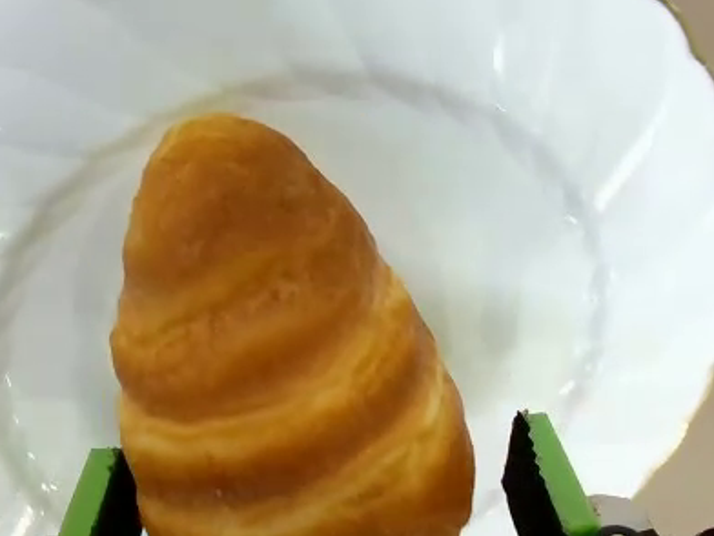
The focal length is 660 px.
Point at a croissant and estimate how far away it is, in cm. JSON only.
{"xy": [285, 385], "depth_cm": 10.3}
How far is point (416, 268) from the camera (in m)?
0.132
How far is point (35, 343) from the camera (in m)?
0.125
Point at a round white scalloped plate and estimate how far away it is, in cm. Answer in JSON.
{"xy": [503, 92], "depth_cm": 11.2}
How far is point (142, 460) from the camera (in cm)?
11.4
